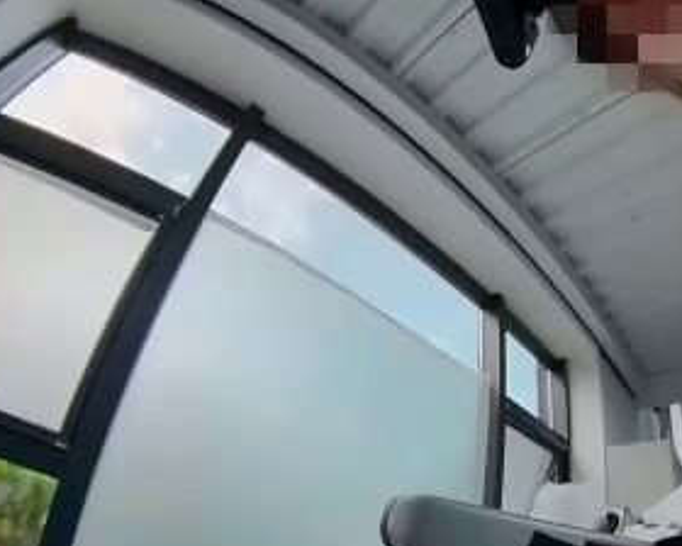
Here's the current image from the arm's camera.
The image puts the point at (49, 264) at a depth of 92.8 cm.
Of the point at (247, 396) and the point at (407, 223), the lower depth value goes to the point at (247, 396).
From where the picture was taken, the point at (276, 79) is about 157.3 cm away.
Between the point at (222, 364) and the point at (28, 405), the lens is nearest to the point at (28, 405).
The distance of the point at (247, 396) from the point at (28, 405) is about 64.8 cm.
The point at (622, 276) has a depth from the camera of 235.4 cm.
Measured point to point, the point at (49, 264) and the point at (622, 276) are 315.7 cm apart.
